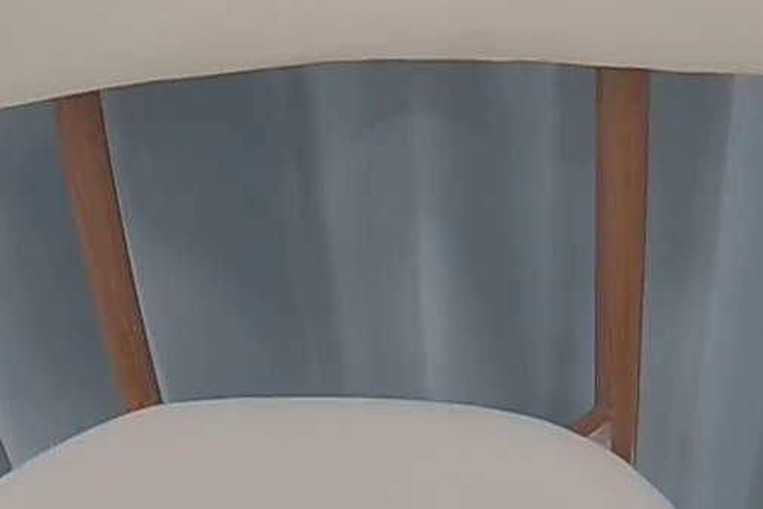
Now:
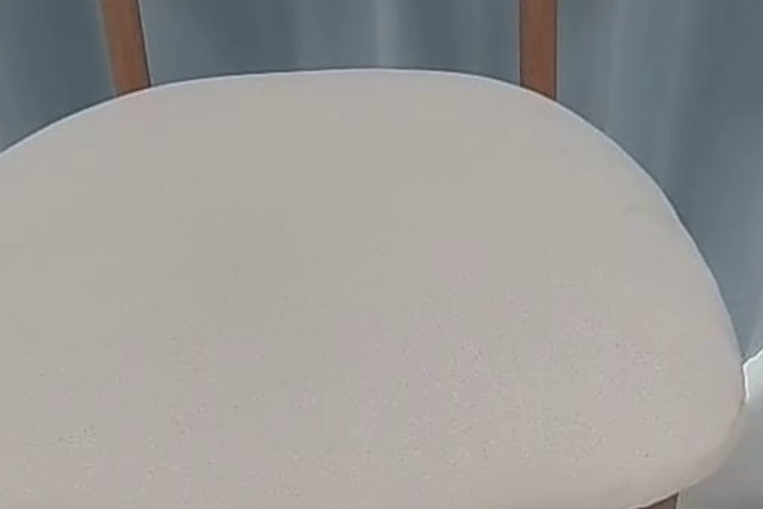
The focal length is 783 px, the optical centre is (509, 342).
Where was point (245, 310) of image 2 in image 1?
out of view
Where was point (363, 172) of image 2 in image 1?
out of view
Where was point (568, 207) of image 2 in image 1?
out of view
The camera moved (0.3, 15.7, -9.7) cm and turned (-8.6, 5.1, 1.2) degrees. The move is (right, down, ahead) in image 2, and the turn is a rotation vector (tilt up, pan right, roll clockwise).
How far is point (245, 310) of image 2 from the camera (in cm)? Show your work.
Same point in image 1: out of view, so can't triangulate
Depth by eye ≈ 28.8 cm
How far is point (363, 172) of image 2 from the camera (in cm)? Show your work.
Same point in image 1: out of view, so can't triangulate
Depth by eye ≈ 38.0 cm
